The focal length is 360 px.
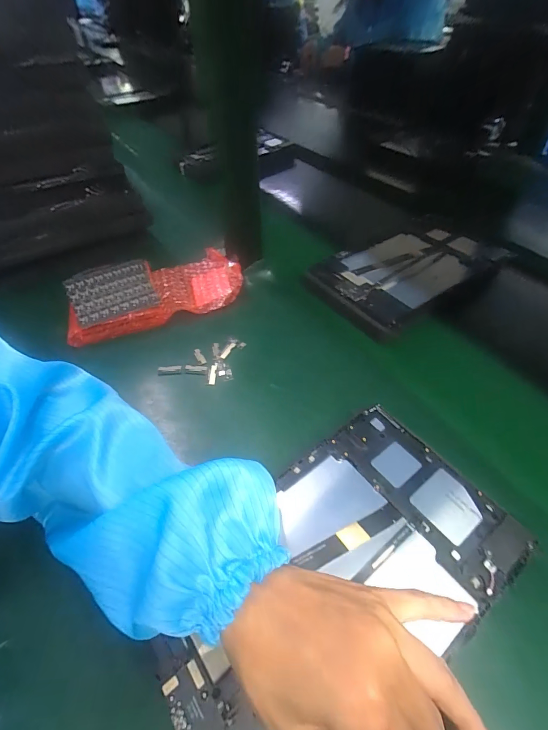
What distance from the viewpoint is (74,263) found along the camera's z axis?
497 millimetres

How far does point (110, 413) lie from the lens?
0.253 metres

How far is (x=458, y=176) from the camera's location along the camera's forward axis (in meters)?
0.787

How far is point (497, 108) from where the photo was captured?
0.752 meters

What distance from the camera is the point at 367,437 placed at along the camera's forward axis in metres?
0.300

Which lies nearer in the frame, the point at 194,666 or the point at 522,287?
the point at 194,666

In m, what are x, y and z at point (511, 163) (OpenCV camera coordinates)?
(0.508, -0.430, 0.758)

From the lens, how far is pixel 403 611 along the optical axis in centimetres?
19.8

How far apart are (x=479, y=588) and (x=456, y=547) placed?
0.083 ft

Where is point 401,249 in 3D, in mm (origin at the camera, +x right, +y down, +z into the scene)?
(182, -164, 506)

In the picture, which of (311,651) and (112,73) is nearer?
(311,651)

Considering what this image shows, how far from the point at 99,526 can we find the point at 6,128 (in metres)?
0.465

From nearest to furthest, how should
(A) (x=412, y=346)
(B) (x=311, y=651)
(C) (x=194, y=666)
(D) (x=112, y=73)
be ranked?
(B) (x=311, y=651), (C) (x=194, y=666), (A) (x=412, y=346), (D) (x=112, y=73)

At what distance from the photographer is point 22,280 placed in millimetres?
473

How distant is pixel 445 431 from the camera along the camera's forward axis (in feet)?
1.120

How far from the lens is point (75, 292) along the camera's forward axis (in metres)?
0.450

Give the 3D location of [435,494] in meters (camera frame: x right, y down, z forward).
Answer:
(0.122, 0.098, 0.269)

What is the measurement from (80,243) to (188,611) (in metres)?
0.486

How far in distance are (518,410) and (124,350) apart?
418mm

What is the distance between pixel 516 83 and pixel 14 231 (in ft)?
3.060

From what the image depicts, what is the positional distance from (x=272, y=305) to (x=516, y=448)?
1.004 feet

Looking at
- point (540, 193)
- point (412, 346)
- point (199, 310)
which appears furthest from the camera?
point (540, 193)

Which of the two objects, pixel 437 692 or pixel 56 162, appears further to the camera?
pixel 56 162
